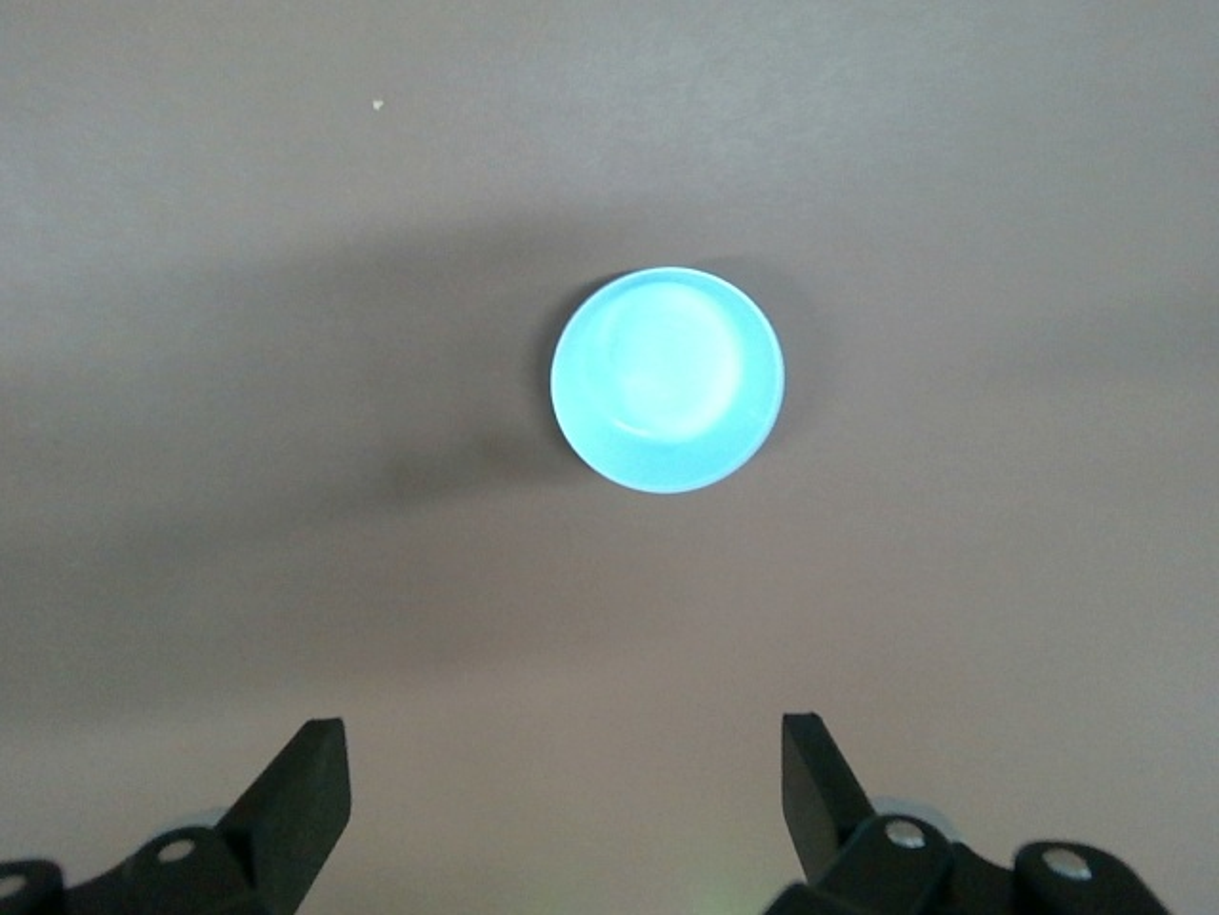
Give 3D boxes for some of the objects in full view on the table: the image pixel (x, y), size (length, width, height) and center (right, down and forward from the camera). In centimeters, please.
1. light blue bowl: [665, 380], [12.1, 11.5, 3.3], [3.0, -4.3, 40.4] cm

